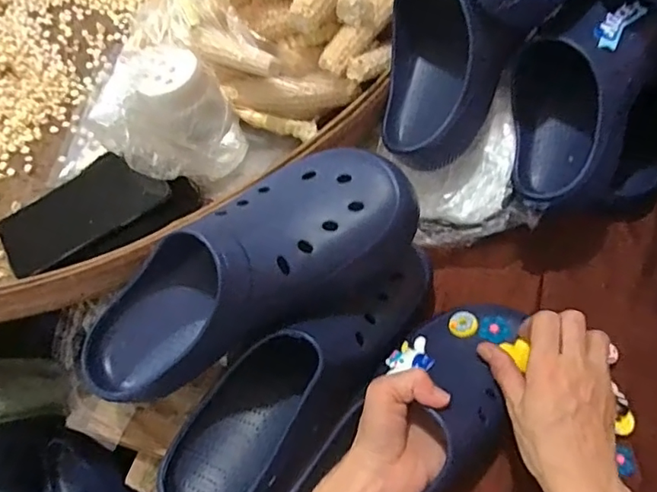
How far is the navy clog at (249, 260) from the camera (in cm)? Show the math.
Edges: (80, 362), (411, 185)
Real size ≈ 29.9 cm
Size in pixels = √((411 - 80)² + (362 - 185)²) = 375 px
Focal length ≈ 530 px
Distance from the camera = focal length · real size / size in pixels = 530 · 29.9 / 375 = 42.3 cm
